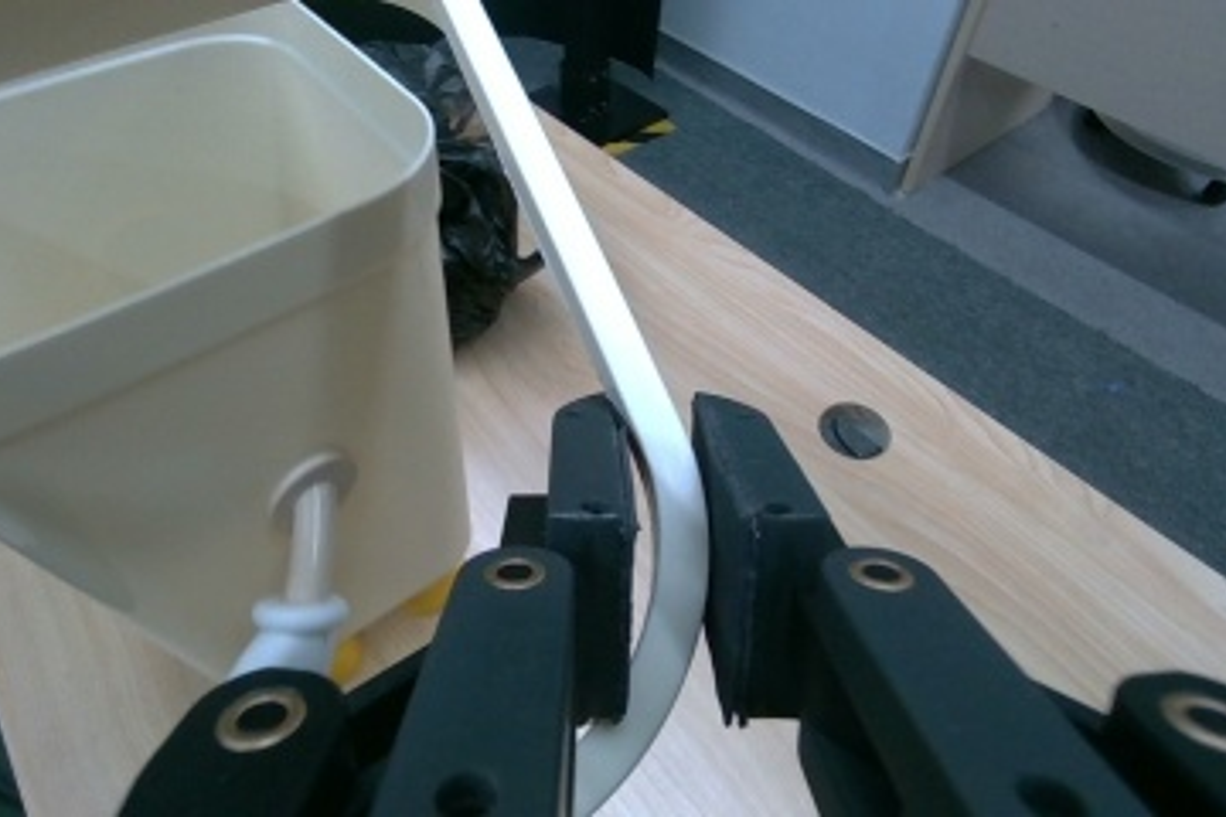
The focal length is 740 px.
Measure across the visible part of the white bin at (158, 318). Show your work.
Actual span ≈ 23.2 cm
Edges: (130, 49), (185, 656)
Span in the image = √((185 - 130)² + (656 - 49)²) = 609 px
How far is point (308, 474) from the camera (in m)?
0.24
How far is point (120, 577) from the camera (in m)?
0.23
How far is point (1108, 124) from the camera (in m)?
1.74
